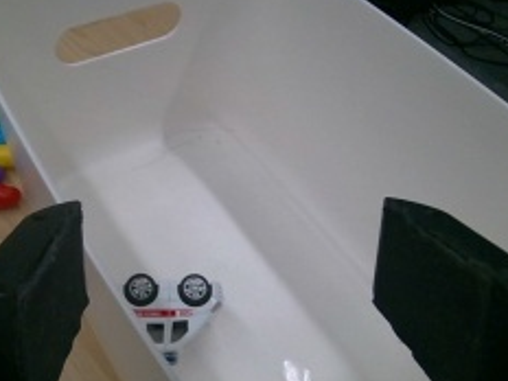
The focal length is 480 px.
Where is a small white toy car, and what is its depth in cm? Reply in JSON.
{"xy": [174, 309], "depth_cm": 27.0}
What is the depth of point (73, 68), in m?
0.278
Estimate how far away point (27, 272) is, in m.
0.070
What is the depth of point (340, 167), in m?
0.299
